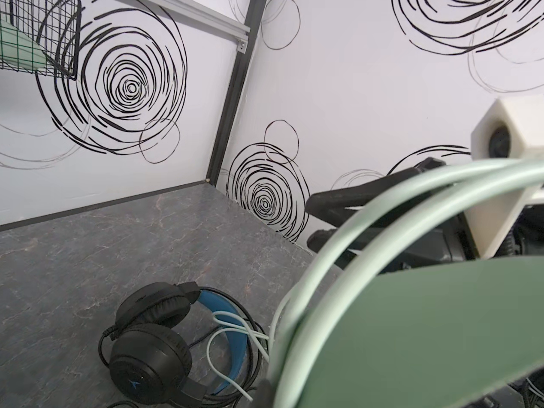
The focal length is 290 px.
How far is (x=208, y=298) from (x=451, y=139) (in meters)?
0.60

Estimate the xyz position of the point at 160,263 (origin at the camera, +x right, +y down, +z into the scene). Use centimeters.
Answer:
(-22.7, 11.5, 59.1)

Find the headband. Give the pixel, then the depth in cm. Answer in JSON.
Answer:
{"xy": [237, 346], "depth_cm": 45.7}

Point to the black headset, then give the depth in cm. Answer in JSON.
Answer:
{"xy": [154, 349], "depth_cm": 33.7}

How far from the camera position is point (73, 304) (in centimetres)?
45.3

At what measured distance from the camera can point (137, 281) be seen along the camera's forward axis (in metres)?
0.53

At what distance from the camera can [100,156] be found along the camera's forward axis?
0.66m

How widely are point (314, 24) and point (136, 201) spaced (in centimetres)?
60.6

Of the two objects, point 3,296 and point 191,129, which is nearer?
point 3,296

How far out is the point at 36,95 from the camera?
527 mm

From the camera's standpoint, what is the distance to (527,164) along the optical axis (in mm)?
68

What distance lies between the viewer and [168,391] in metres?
0.34

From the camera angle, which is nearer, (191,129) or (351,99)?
(351,99)

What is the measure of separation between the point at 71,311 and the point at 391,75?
0.76 metres

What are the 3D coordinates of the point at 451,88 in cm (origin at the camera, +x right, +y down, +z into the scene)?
(38.2, -22.7, 61.8)

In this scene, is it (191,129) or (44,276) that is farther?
(191,129)

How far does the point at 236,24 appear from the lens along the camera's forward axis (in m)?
0.77

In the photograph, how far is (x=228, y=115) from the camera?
91.5cm

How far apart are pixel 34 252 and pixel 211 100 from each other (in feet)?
1.81
